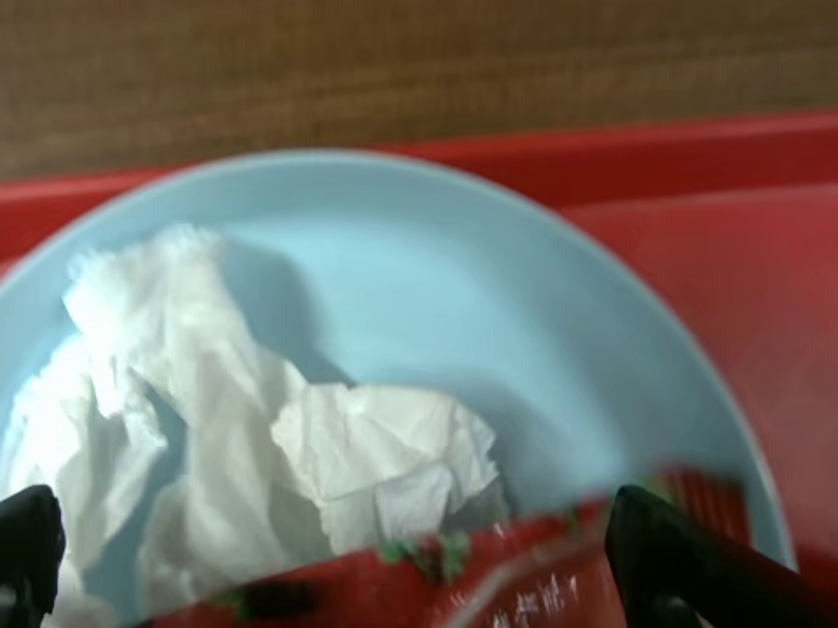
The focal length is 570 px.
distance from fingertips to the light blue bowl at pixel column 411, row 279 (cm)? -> Approx. 6.5 centimeters
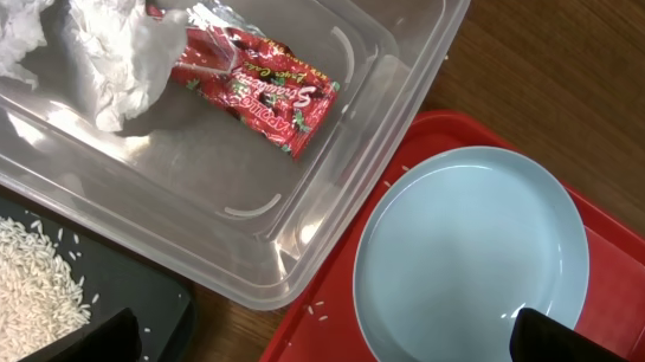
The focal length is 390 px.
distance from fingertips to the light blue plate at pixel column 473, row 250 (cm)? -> Approx. 22.8 centimeters
